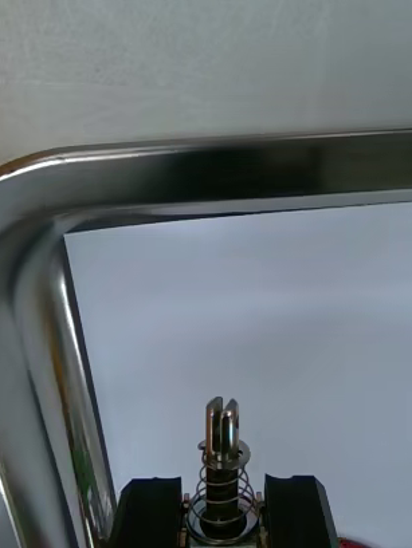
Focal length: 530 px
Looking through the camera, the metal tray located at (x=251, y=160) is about 3.7 in away.
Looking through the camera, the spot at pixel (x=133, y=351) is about 5.6 in away.
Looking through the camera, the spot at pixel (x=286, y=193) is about 3.8 in away.
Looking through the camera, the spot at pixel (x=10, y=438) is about 5.0 in away.
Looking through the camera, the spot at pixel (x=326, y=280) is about 5.4 in away.
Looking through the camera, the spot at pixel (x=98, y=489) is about 6.3 in away.
